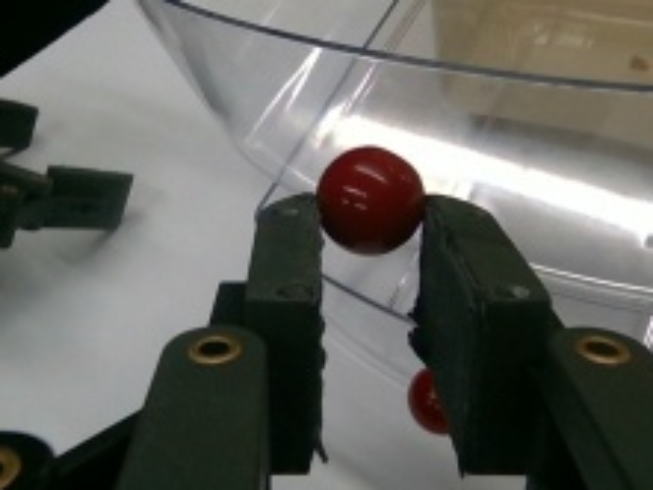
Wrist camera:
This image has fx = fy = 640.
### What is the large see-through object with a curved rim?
A clear plastic container

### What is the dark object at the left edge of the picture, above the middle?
Part of another robot gripper

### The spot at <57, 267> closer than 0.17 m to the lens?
No

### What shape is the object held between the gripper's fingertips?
It is round, like a ball.

